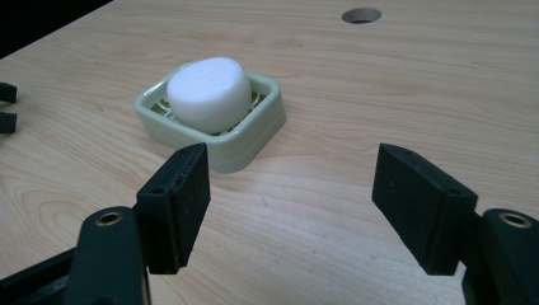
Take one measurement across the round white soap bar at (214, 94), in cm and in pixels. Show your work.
Real size ≈ 6.2 cm
Opposite edges: (172, 109), (248, 83)
Size in the image = √((248 − 172)² + (109 − 83)²) = 80 px
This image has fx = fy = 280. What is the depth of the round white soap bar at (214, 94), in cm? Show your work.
Depth = focal length × real size ÷ size in the image = 280 × 6.2 ÷ 80 = 21.7 cm
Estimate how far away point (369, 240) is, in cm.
16.3
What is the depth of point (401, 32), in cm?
31.7
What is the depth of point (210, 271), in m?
0.17
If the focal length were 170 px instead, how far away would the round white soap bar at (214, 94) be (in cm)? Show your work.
Depth = focal length × real size ÷ size in the image = 170 × 6.2 ÷ 80 = 13.2 cm
